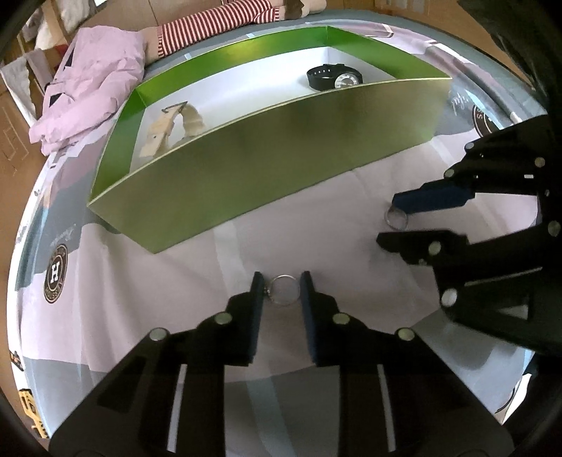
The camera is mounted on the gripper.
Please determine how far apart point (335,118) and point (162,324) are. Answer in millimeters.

Just about 169 mm.

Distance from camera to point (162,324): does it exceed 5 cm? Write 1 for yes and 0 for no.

1

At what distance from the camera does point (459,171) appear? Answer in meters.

Roughly 0.093 m.

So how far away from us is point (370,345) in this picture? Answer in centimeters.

I'd say 6.1 cm.

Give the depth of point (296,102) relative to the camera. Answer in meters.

It's about 0.093 m away.

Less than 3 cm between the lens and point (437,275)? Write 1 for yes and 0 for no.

0

